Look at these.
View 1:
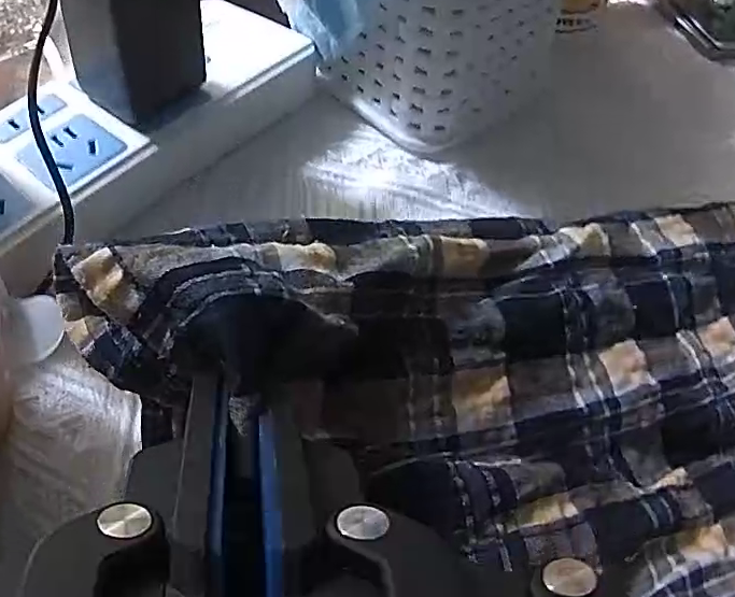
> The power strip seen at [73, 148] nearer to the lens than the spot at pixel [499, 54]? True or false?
true
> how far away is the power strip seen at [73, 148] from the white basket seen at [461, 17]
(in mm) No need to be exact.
151 mm
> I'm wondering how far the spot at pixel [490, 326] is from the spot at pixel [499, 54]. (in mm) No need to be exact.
126 mm
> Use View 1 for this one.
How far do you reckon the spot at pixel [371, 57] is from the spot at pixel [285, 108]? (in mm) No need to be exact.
44 mm
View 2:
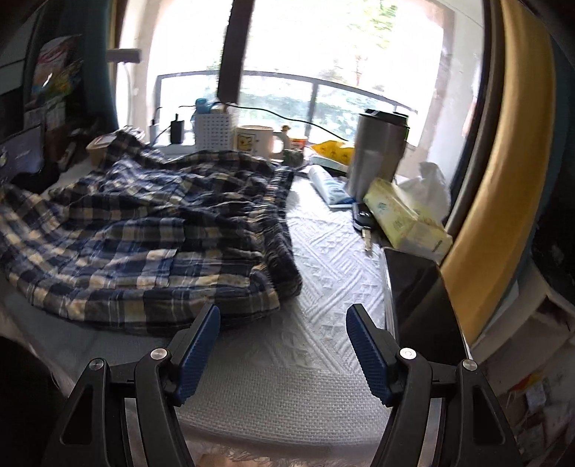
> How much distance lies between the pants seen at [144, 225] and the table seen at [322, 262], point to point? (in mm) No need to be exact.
192 mm
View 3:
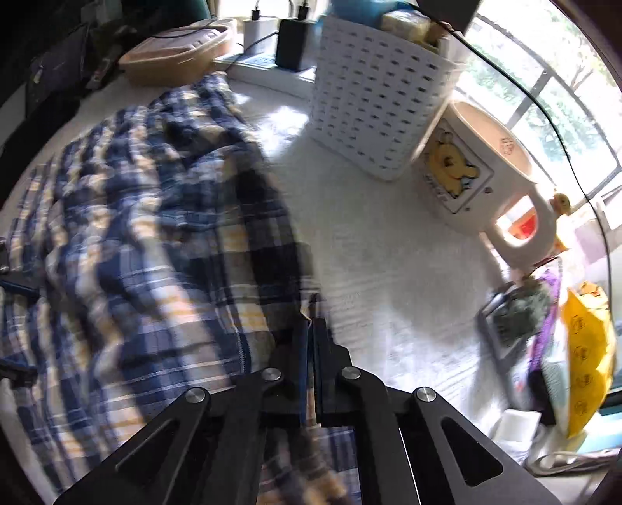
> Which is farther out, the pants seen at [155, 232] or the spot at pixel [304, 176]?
the spot at pixel [304, 176]
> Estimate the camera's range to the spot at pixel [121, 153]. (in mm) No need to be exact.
133 mm
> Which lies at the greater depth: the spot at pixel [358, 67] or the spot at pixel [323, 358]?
the spot at pixel [358, 67]
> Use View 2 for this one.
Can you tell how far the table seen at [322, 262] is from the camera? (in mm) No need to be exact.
235 mm
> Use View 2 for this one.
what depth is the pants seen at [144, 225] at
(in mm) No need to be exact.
205 mm
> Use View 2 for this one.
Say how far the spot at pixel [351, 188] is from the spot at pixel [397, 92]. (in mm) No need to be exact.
1989 mm
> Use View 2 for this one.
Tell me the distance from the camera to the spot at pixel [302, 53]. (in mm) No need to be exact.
1542 mm
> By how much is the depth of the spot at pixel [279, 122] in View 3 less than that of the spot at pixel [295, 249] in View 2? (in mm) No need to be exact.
54 mm
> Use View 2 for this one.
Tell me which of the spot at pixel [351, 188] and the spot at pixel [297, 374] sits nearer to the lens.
the spot at pixel [297, 374]
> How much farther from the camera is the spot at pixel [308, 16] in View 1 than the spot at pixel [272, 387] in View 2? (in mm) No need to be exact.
141 mm
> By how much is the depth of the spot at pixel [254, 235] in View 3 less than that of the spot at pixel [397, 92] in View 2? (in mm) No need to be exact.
1515 mm
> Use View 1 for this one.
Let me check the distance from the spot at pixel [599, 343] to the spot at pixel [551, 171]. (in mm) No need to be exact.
99 mm
